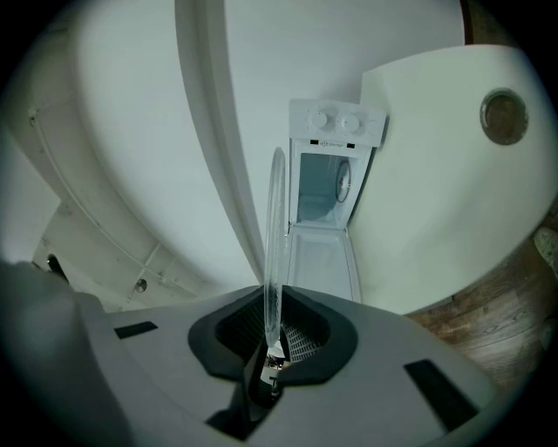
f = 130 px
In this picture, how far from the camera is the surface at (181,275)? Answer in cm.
223.1 centimetres
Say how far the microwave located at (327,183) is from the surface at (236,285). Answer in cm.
266.0 centimetres
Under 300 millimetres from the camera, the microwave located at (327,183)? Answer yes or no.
No
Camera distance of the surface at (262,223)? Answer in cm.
117.8 centimetres
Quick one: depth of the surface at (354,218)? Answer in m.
0.473 metres
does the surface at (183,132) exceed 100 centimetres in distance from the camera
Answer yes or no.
No
